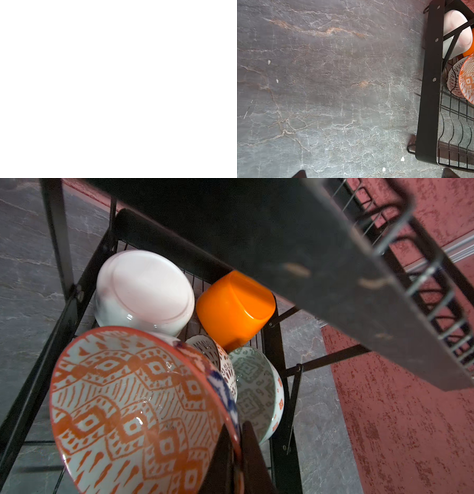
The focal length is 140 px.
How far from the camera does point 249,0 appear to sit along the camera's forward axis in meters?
0.242

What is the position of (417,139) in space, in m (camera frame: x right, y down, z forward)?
(0.127, 0.097, 0.257)

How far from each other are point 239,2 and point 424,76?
34.8 centimetres

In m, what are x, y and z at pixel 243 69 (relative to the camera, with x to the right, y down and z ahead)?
(-0.154, -0.024, 0.218)

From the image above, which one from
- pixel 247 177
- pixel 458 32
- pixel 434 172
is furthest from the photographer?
pixel 434 172

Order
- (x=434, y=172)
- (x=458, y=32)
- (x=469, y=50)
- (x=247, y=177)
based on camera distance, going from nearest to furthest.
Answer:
(x=247, y=177) < (x=458, y=32) < (x=434, y=172) < (x=469, y=50)

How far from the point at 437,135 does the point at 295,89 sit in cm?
24.9

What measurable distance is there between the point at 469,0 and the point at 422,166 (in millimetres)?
529

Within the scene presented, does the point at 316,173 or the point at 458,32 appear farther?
the point at 458,32

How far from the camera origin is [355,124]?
25.1 centimetres

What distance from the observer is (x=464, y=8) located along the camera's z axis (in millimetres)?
359

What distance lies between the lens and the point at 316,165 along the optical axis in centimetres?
21.6

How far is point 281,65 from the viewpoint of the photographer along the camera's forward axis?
235 millimetres

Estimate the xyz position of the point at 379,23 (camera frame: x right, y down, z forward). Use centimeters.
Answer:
(5.9, -14.3, 32.5)

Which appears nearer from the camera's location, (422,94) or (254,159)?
(254,159)

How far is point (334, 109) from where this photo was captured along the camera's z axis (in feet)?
0.805

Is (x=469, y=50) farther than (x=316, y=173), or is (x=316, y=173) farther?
(x=469, y=50)

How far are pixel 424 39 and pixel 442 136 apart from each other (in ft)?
0.831

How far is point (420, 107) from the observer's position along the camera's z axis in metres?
0.276

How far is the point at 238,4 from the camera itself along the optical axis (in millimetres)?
236

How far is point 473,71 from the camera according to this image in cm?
25.9

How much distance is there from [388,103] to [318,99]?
14.1cm

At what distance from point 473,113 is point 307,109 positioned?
1.568 ft
